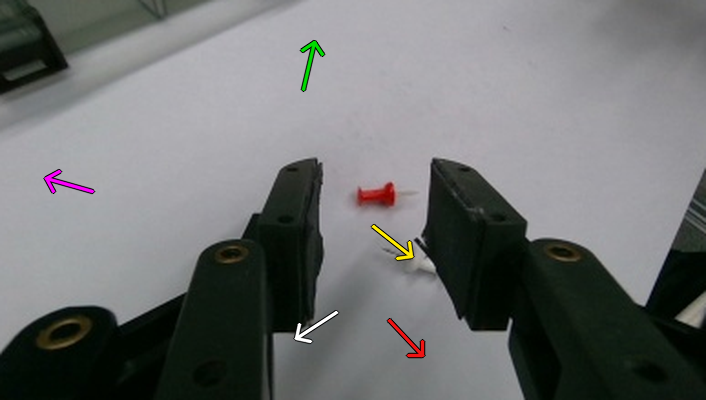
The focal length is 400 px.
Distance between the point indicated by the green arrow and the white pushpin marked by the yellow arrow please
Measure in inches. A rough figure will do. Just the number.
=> 4
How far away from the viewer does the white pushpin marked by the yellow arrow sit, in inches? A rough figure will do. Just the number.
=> 6
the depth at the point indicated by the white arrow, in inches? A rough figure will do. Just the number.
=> 5
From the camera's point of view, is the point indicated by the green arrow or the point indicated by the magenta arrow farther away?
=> point indicated by the green arrow
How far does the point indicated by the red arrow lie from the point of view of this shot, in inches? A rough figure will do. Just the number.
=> 5
